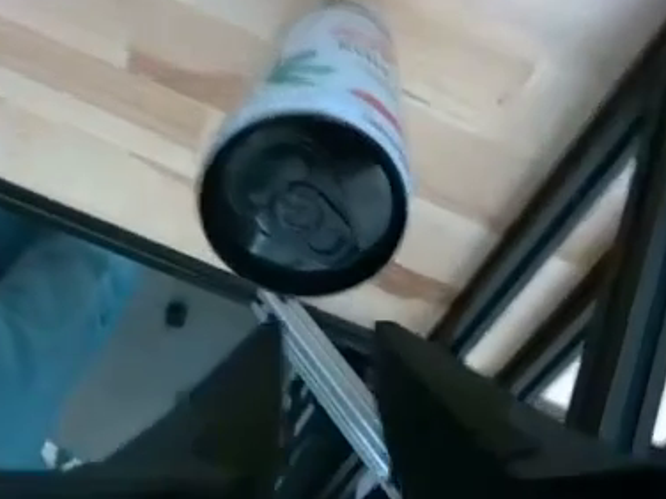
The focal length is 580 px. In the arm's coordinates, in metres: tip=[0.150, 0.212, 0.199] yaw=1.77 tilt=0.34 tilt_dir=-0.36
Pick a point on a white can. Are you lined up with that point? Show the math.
White can: pixel (307, 161)
Spot straight below the gripper: (363, 209)
Offset right in the picture ≈ -0.015 m
Offset up in the picture ≈ 0.011 m
Picture right, in the arm's axes = (cos(yaw), sin(yaw)) = (cos(1.77), sin(1.77)) = (-0.198, 0.980)
Picture up, in the arm's axes = (-sin(yaw), cos(yaw)) = (-0.980, -0.198)
Move = offset right × picture right + offset up × picture up = -0.015 × (-0.198, 0.980) + 0.011 × (-0.980, -0.198) = (-0.008, -0.017) m
Target = tip + move = (0.150, 0.212) + (-0.008, -0.017) = (0.142, 0.195) m
Length of the move = √((-0.008)² + (-0.017)²) = 0.019 m
Lined up (within 0.02 m)? 0.019 < 0.02, so yes
